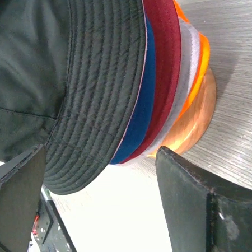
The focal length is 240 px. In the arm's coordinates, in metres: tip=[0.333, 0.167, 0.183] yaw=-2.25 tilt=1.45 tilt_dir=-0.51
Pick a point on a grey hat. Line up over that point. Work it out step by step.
Grey hat: at (188, 73)
Where the gripper would land: (240, 186)
Gap right in the image: about 0.025 m (as if seen from straight overhead; perspective puts the point's pixel left of the landing spot)
Gap up in the image: about 0.078 m
Image right, in the arm's axes = (cos(yaw), sin(yaw)) = (cos(-2.25), sin(-2.25)) = (-0.628, -0.778)
Image up, in the arm's axes = (-sin(yaw), cos(yaw)) = (0.778, -0.628)
Move = gap right * image right + gap up * image up = 0.025 * (-0.628, -0.778) + 0.078 * (0.778, -0.628) = (0.045, -0.068) m
Target = tip + move = (0.333, 0.167) + (0.045, -0.068) = (0.378, 0.099) m
Distance to move = sqrt(0.045^2 + (-0.068)^2) = 0.082 m
Lined up already (within 0.02 m)? 0.082 >= 0.02, so no
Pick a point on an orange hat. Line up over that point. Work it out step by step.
Orange hat: at (203, 50)
Where the gripper would land: (240, 186)
Gap right in the image: about 0.038 m (as if seen from straight overhead; perspective puts the point's pixel left of the landing spot)
Gap up in the image: about 0.101 m
Image right, in the arm's axes = (cos(yaw), sin(yaw)) = (cos(-2.25), sin(-2.25)) = (-0.628, -0.778)
Image up, in the arm's axes = (-sin(yaw), cos(yaw)) = (0.778, -0.628)
Move = gap right * image right + gap up * image up = 0.038 * (-0.628, -0.778) + 0.101 * (0.778, -0.628) = (0.055, -0.093) m
Target = tip + move = (0.333, 0.167) + (0.055, -0.093) = (0.388, 0.074) m
Distance to move = sqrt(0.055^2 + (-0.093)^2) = 0.108 m
Lined up already (within 0.02 m)? 0.108 >= 0.02, so no
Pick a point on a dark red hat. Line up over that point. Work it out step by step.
Dark red hat: at (163, 56)
Where the gripper would land: (240, 186)
Gap right in the image: about 0.023 m (as if seen from straight overhead; perspective puts the point's pixel left of the landing spot)
Gap up in the image: about 0.085 m
Image right, in the arm's axes = (cos(yaw), sin(yaw)) = (cos(-2.25), sin(-2.25)) = (-0.628, -0.778)
Image up, in the arm's axes = (-sin(yaw), cos(yaw)) = (0.778, -0.628)
Move = gap right * image right + gap up * image up = 0.023 * (-0.628, -0.778) + 0.085 * (0.778, -0.628) = (0.052, -0.071) m
Target = tip + move = (0.333, 0.167) + (0.052, -0.071) = (0.385, 0.096) m
Distance to move = sqrt(0.052^2 + (-0.071)^2) = 0.088 m
Lined up already (within 0.02 m)? 0.088 >= 0.02, so no
